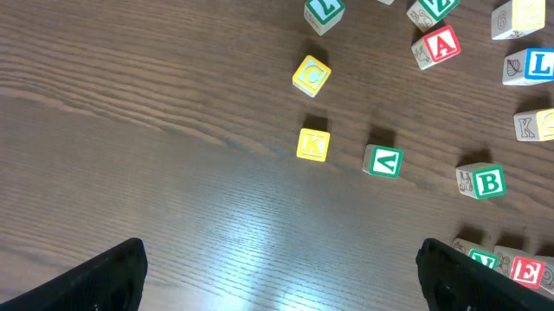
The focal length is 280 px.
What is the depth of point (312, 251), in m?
0.33
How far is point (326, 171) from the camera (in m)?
0.32
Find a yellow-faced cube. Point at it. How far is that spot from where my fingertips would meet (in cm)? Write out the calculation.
Where the fingertips would meet: at (276, 255), depth ~ 9.5 cm
Yellow-faced cube: at (312, 73), depth ~ 28.4 cm
Forward = object depth - fingertip depth = 28.4 - 9.5 = 18.9 cm
Right of the fingertips ~ 3.5 cm
Down from the fingertips ~ -11.7 cm
Distance = sqrt(forward**2 + right**2 + down**2) = sqrt(18.9**2 + 3.5**2 + (-11.7)**2) = 22.5 cm
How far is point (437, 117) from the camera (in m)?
0.31
